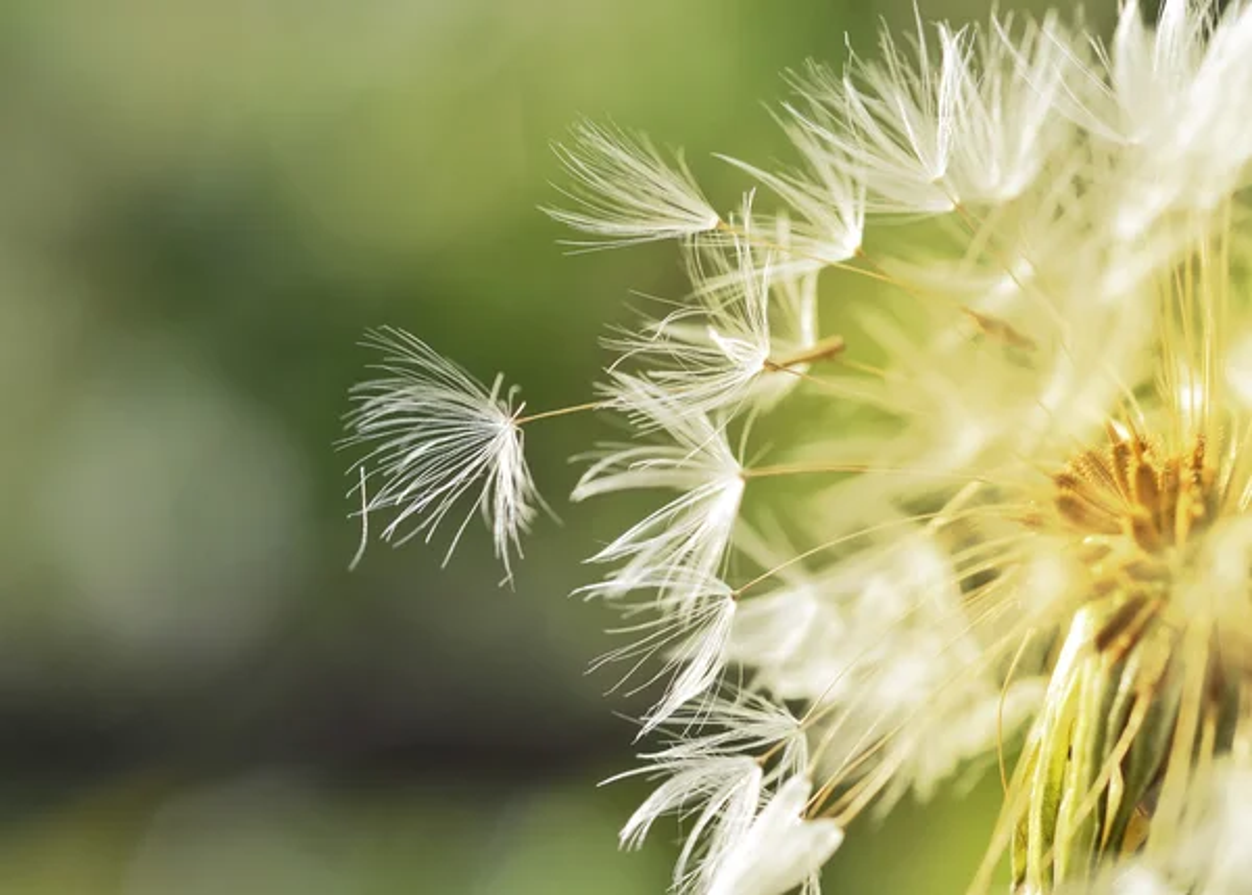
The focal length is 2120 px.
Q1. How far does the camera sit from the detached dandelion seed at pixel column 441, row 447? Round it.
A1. approx. 8 cm

